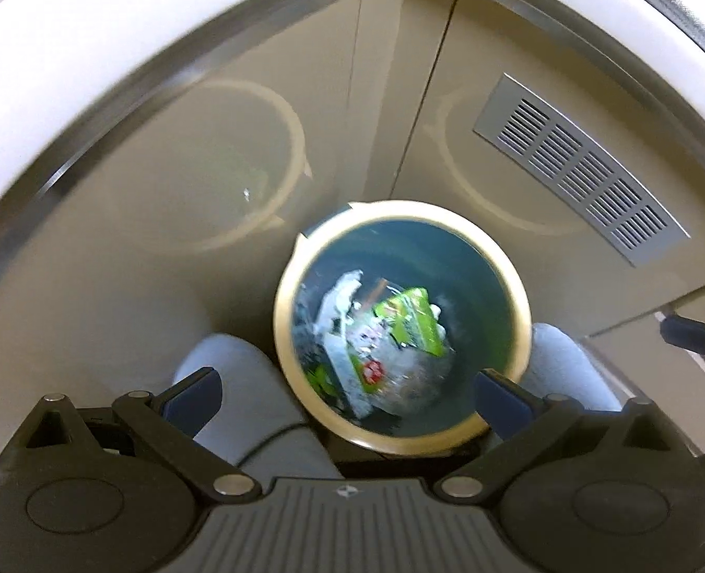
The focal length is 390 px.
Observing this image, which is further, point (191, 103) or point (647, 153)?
point (647, 153)

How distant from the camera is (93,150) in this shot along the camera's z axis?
0.150 meters

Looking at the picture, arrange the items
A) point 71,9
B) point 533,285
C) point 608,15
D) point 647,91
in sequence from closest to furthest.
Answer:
point 71,9 → point 608,15 → point 647,91 → point 533,285

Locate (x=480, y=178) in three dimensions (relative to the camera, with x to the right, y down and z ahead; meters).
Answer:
(0.141, -0.119, 0.405)

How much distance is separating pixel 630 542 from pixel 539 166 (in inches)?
14.10

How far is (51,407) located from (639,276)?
0.456 metres

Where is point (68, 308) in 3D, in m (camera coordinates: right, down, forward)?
(-0.179, 0.015, 0.198)

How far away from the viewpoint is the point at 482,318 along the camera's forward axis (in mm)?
504

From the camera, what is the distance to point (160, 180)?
208mm

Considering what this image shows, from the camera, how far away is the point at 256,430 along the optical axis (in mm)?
281

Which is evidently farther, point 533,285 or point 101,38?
point 533,285

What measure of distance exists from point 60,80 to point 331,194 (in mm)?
388

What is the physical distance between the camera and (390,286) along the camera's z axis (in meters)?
0.606

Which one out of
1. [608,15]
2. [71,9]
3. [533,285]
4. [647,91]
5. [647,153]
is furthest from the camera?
[533,285]

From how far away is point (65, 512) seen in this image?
4.3 cm

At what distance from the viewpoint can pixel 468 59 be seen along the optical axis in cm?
28.8

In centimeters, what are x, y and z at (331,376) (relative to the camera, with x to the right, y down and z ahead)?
(-3.2, 13.4, 57.3)

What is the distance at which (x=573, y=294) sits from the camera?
0.430m

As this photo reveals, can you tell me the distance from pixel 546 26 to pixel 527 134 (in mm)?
112

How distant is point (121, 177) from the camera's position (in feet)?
0.584

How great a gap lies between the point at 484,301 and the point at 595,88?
310mm

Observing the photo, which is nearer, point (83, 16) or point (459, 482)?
point (459, 482)

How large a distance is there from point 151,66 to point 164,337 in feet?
0.841
